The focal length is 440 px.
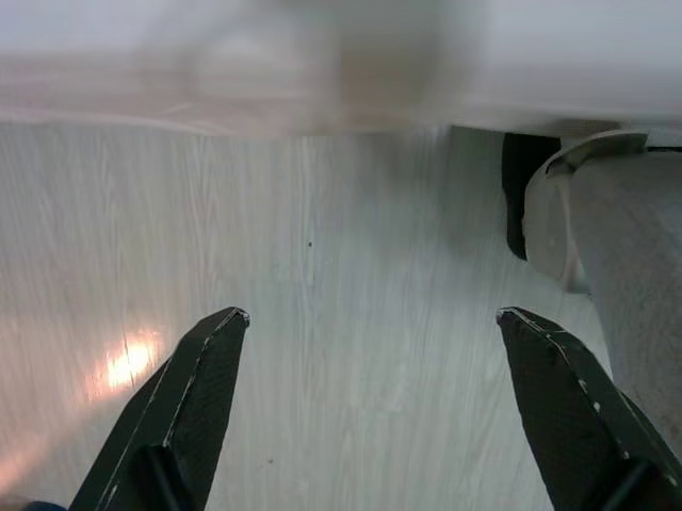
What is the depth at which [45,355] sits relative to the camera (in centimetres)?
86.4

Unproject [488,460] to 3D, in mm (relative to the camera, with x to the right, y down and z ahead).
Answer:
(216, 308, 647)

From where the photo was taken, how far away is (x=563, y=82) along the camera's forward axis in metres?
0.13

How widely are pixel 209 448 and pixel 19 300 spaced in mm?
956

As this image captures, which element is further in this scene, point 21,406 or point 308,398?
point 21,406

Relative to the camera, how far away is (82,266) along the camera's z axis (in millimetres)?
739

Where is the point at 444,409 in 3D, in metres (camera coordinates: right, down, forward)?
(0.147, 0.226, 0.635)

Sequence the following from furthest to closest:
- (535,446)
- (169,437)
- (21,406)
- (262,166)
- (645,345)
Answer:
(21,406) → (262,166) → (645,345) → (535,446) → (169,437)

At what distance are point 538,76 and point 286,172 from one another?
0.47 meters

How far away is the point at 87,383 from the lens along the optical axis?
32.93 inches

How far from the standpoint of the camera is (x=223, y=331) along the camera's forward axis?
9.3 cm

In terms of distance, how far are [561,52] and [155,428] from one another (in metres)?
0.13

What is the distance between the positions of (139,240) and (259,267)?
0.21 m

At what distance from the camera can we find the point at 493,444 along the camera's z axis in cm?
63.6

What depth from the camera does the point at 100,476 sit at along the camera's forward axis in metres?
0.06

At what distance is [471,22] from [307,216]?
48.2 cm

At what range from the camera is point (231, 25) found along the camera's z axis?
133 millimetres

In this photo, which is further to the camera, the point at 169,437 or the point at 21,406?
the point at 21,406

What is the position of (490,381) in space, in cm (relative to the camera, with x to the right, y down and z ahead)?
(20.2, 17.6, 59.9)

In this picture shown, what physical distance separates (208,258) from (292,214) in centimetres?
15.8

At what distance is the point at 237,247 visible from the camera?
0.64m

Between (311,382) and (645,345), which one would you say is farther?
(311,382)

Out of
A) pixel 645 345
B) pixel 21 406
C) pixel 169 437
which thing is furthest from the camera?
pixel 21 406
